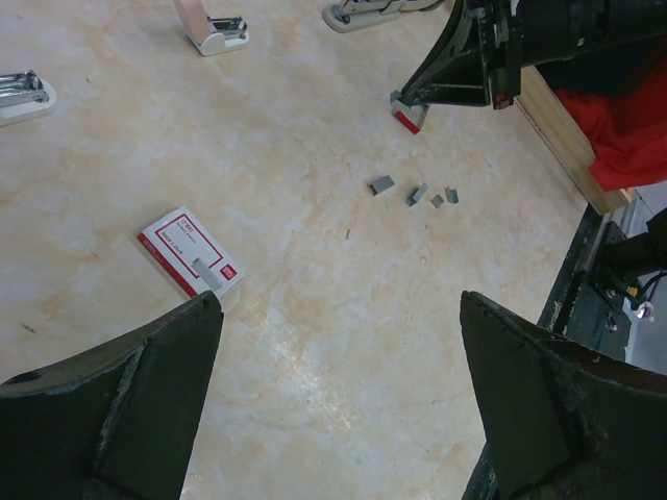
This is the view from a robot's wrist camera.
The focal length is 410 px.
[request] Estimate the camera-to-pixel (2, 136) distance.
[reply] The distance from the camera to pixel (2, 136) is 25.8 cm.
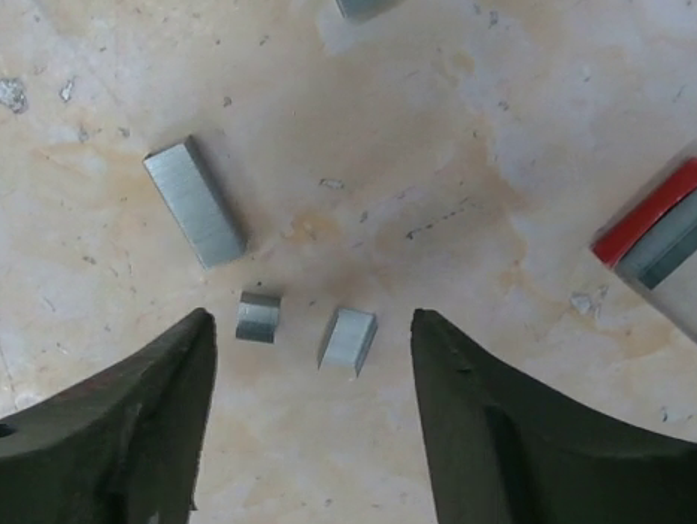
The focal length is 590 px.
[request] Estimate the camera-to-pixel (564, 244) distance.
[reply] The distance from the camera to pixel (564, 244) is 17.2 cm.
